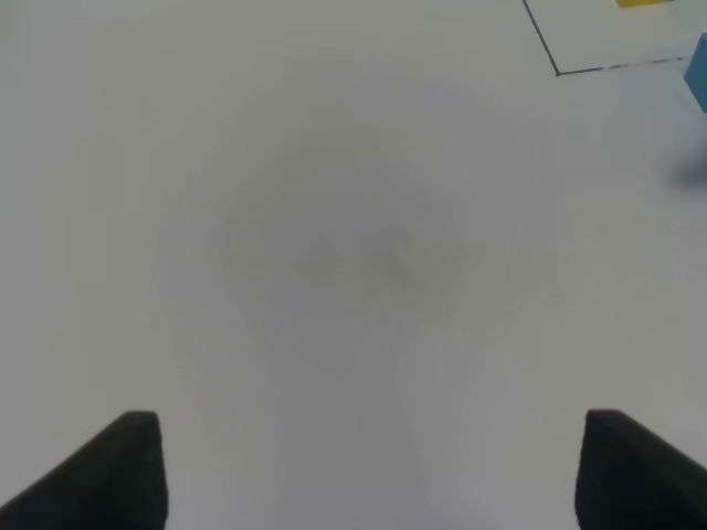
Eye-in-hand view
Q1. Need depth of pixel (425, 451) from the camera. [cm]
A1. Around 35.2 centimetres.

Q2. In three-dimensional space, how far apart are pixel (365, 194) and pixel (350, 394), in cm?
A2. The distance is about 14.4 centimetres.

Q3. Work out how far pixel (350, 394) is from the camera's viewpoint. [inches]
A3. Close to 14.7 inches.

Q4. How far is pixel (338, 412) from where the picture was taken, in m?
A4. It's roughly 0.367 metres from the lens.

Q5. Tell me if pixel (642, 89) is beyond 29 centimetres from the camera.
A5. Yep.

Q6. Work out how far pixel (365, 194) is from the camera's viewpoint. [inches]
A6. Close to 17.9 inches.

